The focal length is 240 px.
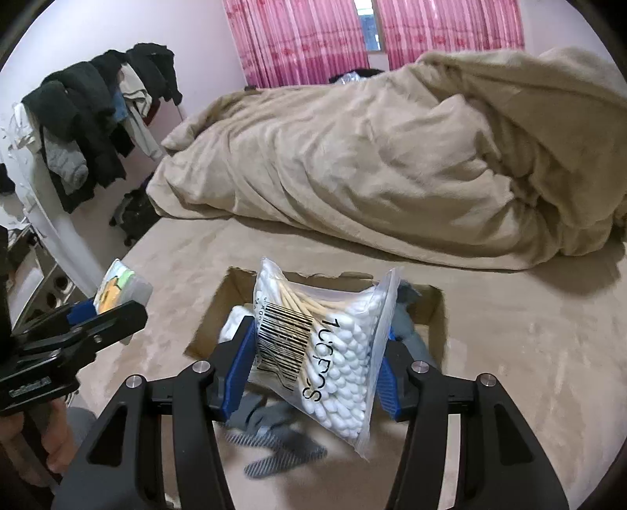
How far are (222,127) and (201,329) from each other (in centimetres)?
45.0

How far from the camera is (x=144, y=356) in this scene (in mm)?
290

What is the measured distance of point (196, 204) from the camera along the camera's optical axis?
1.836 ft

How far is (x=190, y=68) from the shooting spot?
4.923 feet

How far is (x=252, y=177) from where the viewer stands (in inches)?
16.16

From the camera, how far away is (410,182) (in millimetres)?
278

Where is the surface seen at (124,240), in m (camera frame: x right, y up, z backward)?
(-1.344, 0.122, -1.366)

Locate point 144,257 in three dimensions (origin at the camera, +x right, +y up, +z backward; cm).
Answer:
(-40.2, 0.0, -48.6)

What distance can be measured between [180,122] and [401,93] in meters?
1.770

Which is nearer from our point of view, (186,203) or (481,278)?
(481,278)

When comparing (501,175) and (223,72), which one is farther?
(223,72)

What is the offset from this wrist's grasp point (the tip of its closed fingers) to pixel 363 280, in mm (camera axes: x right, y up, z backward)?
(54, 13, -113)

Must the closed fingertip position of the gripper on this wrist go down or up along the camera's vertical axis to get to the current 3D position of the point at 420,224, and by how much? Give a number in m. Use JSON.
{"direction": "up", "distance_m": 0.080}

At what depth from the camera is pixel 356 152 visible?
1.047 feet

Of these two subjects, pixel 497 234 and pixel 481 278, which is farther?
pixel 481 278

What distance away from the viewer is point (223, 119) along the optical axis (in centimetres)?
58.1

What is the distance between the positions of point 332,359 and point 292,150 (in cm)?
35.3

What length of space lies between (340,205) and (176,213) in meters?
0.466

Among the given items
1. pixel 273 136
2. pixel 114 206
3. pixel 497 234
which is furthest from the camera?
pixel 114 206

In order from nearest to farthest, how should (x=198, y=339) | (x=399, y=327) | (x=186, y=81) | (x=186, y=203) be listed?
(x=399, y=327), (x=198, y=339), (x=186, y=203), (x=186, y=81)

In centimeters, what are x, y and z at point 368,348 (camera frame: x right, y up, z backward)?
(2.4, -3.7, -9.1)

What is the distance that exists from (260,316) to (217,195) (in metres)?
0.421

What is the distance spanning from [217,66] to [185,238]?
94.41 inches

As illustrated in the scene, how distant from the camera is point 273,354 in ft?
0.344

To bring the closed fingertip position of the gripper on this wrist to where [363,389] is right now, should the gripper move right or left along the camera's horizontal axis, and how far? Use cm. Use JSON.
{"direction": "right", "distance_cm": 2.1}

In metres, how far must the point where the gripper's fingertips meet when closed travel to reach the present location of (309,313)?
0.030

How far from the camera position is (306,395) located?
0.303 ft
